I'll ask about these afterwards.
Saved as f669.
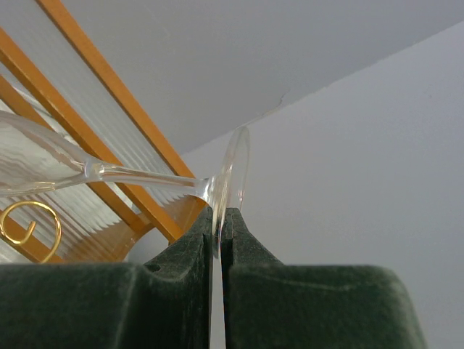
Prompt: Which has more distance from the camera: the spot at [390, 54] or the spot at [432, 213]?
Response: the spot at [390, 54]

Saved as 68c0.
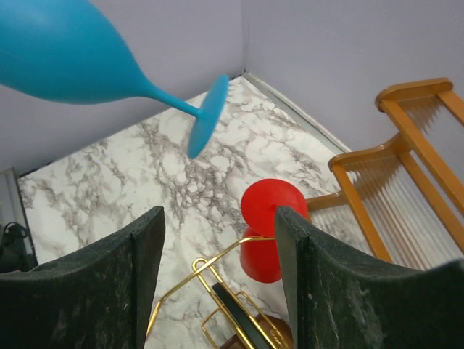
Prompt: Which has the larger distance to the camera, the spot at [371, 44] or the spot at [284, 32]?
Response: That would be the spot at [284, 32].

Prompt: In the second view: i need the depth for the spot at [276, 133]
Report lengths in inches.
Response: Approximately 30 inches.

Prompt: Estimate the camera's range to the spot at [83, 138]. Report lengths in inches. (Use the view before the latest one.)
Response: 10 inches from the camera.

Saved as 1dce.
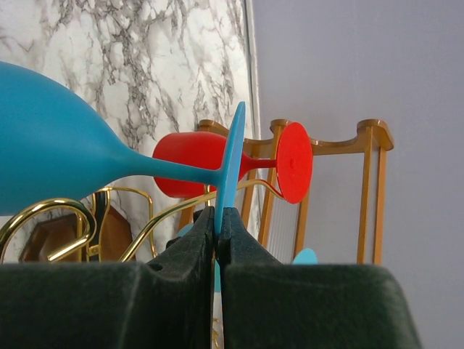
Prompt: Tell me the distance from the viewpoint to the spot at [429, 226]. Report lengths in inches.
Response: 21 inches or so.

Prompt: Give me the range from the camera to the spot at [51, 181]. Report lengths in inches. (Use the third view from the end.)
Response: The spot at [51, 181] sits about 6 inches away.

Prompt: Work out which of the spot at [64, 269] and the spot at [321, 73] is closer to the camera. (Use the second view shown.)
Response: The spot at [64, 269], it seems.

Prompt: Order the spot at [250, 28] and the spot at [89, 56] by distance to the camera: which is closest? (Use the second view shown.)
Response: Closer: the spot at [89, 56]

